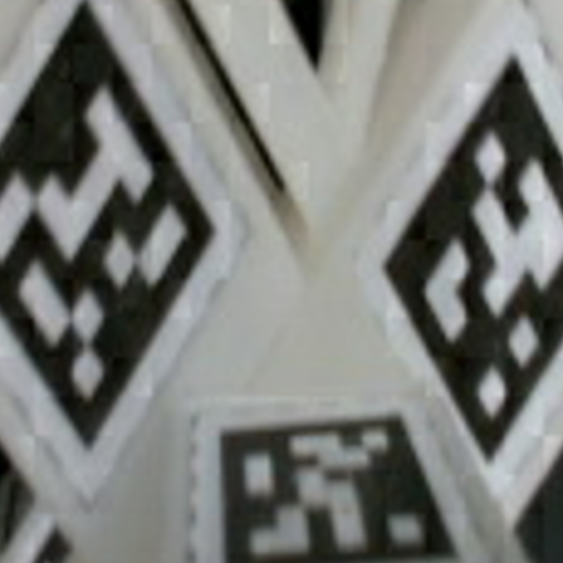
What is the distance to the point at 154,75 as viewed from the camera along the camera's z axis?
8.5cm

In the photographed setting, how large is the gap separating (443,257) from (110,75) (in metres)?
0.041

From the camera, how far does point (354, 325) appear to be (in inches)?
3.68

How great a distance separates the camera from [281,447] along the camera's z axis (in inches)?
2.95

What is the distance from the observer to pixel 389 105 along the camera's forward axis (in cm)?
9.9

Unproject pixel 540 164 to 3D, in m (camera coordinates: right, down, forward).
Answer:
(0.032, -0.008, 0.095)

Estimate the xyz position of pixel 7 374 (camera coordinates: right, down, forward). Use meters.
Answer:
(-0.031, 0.006, 0.088)

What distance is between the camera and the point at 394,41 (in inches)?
4.21

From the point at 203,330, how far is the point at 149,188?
11mm

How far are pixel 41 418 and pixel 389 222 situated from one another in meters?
0.043

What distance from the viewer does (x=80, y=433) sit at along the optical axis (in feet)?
0.296

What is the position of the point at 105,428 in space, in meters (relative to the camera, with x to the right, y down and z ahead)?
(-0.021, 0.010, 0.091)

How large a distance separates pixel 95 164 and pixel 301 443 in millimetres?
30

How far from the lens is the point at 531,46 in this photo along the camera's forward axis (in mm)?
93

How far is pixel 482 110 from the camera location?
93 millimetres

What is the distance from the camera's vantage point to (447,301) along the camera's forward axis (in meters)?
0.095

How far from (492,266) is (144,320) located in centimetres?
4.2

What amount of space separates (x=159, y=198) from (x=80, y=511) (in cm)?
2.3
